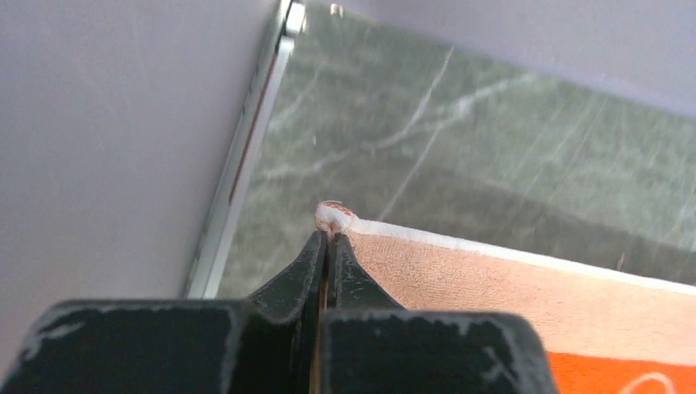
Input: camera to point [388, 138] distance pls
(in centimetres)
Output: About 26.1cm.
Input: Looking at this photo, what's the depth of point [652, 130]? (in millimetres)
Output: Around 272mm.
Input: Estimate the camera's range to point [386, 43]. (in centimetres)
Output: About 26.7cm from the camera.
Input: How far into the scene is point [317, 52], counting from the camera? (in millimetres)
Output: Estimated at 263mm.
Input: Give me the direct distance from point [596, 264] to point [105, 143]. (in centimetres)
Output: About 31.1cm, straight-line.
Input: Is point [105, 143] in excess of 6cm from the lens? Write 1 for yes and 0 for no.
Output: 1
